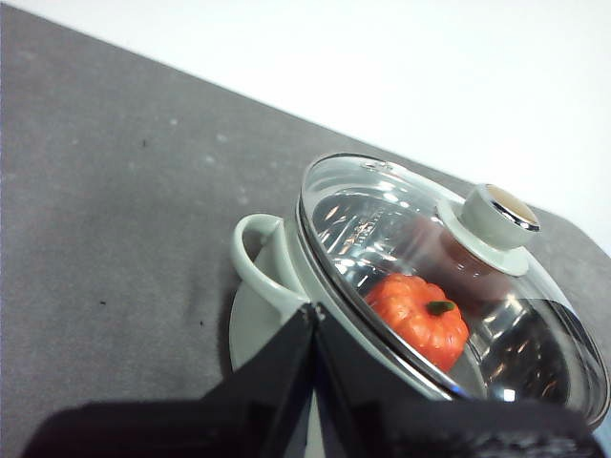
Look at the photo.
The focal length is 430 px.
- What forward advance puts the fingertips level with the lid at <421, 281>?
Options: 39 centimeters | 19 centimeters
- 19 centimeters
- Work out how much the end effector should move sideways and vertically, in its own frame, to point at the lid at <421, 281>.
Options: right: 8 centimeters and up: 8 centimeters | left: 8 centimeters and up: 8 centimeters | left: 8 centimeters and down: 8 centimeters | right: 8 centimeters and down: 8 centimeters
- right: 8 centimeters and down: 8 centimeters
